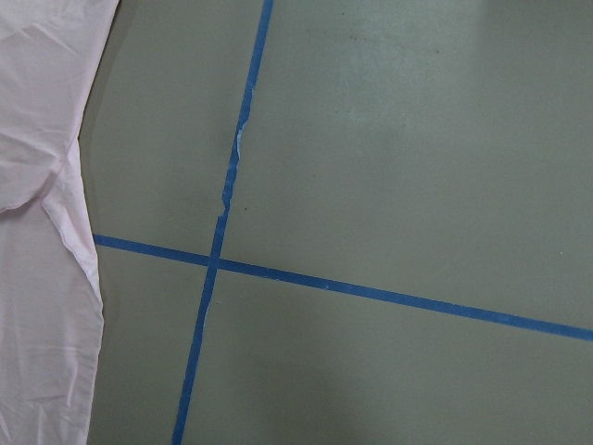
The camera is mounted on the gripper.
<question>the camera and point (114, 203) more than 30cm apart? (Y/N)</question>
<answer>Y.</answer>
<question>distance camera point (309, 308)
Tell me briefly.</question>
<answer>In camera coordinates, point (309, 308) has a depth of 41.1cm.</answer>
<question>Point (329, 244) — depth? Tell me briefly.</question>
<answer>Point (329, 244) appears at a camera distance of 41.3cm.</answer>
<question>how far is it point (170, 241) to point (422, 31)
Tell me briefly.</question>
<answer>The actual distance between point (170, 241) and point (422, 31) is close to 32.2cm.</answer>
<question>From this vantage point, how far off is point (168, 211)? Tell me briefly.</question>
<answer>From where the picture was taken, point (168, 211) is about 42.2cm away.</answer>
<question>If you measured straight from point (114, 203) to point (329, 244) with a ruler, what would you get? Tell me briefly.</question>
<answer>The real-world distance between point (114, 203) and point (329, 244) is approximately 21.6cm.</answer>
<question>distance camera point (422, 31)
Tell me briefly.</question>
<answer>The depth of point (422, 31) is 42.1cm.</answer>
